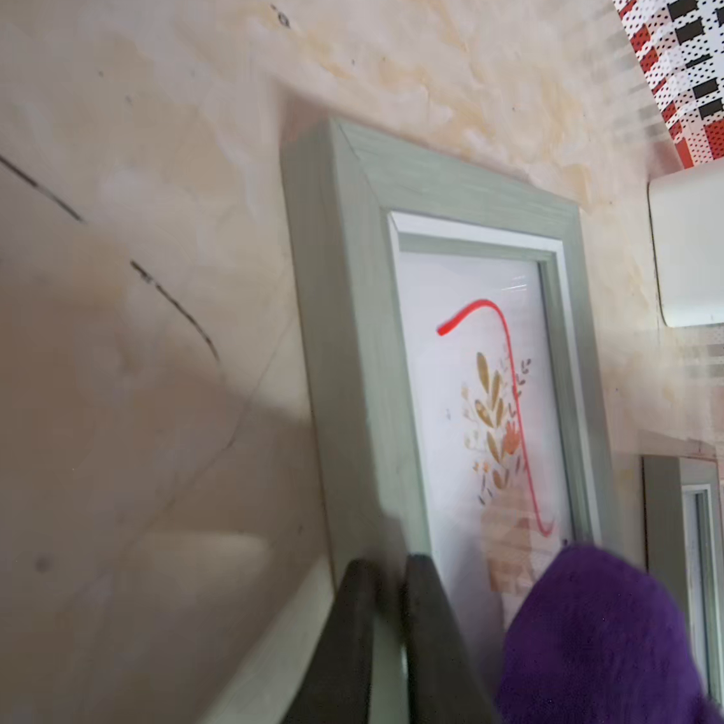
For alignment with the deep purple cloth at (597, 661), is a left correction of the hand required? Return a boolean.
false
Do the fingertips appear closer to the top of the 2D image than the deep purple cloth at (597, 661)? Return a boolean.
true
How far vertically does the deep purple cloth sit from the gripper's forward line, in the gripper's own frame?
down by 2.3 cm
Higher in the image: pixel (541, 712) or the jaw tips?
the jaw tips
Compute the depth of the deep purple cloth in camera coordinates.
~10.2 cm
